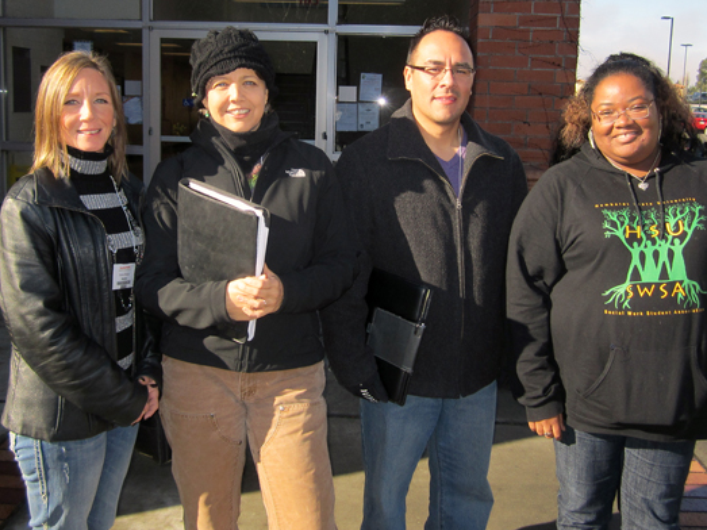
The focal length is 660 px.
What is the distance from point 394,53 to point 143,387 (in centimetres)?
507

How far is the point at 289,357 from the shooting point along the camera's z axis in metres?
2.08

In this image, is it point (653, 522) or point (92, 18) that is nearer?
point (653, 522)

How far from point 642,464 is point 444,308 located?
2.56 feet

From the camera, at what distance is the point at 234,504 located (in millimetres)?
2180

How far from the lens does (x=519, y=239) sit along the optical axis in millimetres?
2105

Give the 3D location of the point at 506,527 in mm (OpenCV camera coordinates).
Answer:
(676, 1164, 2897)

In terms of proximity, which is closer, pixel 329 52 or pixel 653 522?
pixel 653 522

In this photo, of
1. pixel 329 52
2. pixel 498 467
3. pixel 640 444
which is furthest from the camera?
pixel 329 52

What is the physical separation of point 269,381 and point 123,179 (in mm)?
831

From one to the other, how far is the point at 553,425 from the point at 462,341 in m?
0.39

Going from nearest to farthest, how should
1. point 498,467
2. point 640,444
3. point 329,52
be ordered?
1. point 640,444
2. point 498,467
3. point 329,52

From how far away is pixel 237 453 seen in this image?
6.96ft

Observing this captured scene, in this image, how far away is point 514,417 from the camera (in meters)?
3.97

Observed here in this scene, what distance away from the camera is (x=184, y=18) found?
6698 mm

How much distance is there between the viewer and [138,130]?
679 cm

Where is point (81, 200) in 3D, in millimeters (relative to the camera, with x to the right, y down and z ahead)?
(-795, -188, 1940)

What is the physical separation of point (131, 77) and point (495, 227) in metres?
5.57

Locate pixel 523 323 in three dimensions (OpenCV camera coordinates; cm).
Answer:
(55, 19, 211)

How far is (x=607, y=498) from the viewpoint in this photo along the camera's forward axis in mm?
2127

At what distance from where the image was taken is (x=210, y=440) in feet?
6.79

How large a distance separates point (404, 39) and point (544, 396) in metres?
5.00

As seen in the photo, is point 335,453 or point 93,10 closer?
point 335,453
